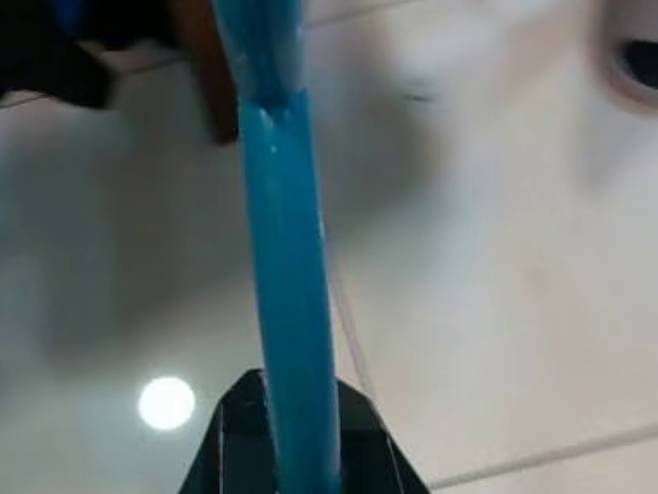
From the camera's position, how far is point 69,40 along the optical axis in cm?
89.1

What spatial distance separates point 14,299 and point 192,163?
27.3cm

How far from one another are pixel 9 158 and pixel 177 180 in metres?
0.224

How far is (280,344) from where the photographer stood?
0.215 feet

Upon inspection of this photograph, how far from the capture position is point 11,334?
79.2 cm

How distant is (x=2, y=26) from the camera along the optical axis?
888 mm

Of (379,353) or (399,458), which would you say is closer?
(399,458)

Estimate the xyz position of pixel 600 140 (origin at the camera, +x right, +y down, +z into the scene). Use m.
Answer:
(0.313, -0.123, 0.871)

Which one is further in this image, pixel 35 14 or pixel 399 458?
pixel 35 14

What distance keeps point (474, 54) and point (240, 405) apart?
0.889 m

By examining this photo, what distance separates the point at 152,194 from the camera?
0.848 meters

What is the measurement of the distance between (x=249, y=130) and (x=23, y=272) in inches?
32.92

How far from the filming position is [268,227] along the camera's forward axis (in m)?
0.065

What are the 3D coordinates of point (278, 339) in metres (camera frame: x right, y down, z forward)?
(-0.005, 0.009, 0.066)

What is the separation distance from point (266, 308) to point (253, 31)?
25 mm

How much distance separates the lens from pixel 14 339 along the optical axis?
0.790 meters

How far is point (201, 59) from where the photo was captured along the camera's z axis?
0.727m

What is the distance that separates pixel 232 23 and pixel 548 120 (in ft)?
2.866

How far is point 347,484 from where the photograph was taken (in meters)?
0.077

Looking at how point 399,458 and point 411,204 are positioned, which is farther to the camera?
point 411,204

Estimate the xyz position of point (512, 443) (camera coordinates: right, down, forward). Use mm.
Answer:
(180, 195, 709)
